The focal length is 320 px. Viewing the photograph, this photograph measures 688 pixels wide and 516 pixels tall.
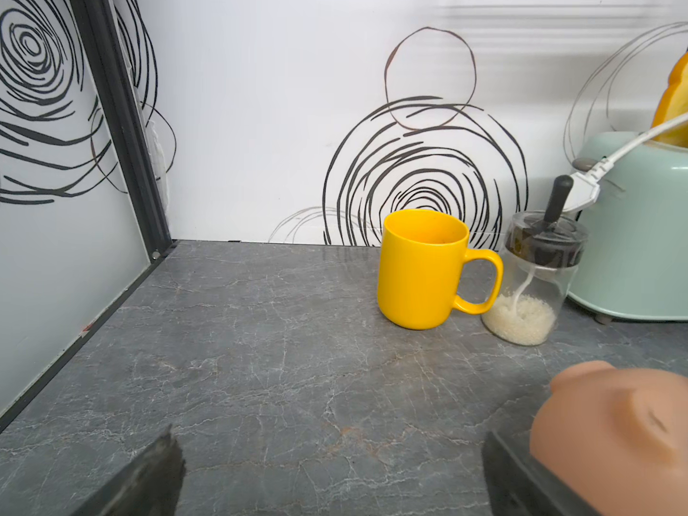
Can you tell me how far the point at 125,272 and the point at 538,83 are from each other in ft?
2.060

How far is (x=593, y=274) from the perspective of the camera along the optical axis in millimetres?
343

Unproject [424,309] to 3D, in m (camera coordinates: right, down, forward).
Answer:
(0.079, 0.048, 0.321)

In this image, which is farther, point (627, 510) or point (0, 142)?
point (0, 142)

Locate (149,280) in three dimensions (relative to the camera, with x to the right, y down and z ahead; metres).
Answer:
(-0.249, 0.027, 0.403)

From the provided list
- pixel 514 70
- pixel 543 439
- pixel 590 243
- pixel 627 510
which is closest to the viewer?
pixel 627 510

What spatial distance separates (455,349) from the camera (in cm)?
32.1

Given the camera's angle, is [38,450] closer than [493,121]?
Yes

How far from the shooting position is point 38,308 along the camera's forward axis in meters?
0.331

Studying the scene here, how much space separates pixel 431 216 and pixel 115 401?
0.333 meters

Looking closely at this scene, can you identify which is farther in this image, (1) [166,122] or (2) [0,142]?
(1) [166,122]

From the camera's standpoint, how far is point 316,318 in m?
0.352

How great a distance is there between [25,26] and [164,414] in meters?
0.388

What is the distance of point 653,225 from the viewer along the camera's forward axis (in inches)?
11.84

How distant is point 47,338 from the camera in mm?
342

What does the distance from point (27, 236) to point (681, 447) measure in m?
0.511

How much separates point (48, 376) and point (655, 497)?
0.486 meters

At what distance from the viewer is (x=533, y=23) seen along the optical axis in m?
0.412

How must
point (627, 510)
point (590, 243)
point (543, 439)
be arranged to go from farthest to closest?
point (590, 243), point (543, 439), point (627, 510)

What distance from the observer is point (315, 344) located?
319 mm

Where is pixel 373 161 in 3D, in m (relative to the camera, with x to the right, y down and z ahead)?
(0.043, -0.137, 0.495)

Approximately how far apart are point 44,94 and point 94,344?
0.260 metres

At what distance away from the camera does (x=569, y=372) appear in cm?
19.8
